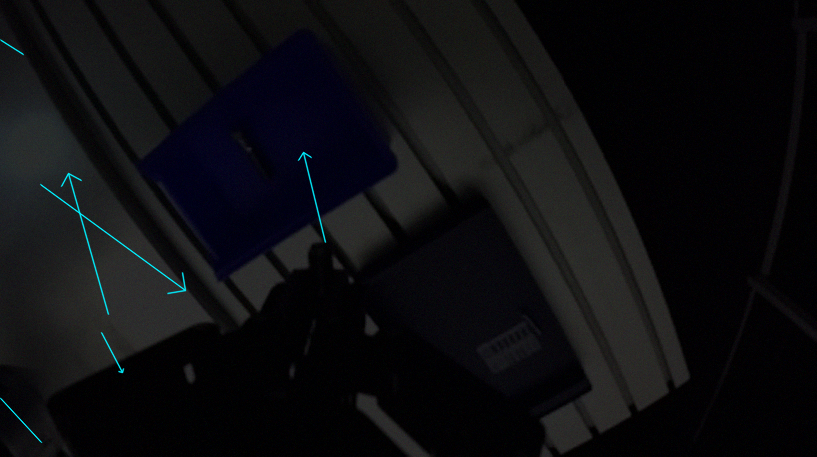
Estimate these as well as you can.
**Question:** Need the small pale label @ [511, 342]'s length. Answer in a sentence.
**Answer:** The longest visible dimension of the small pale label @ [511, 342] is 2.0 in.

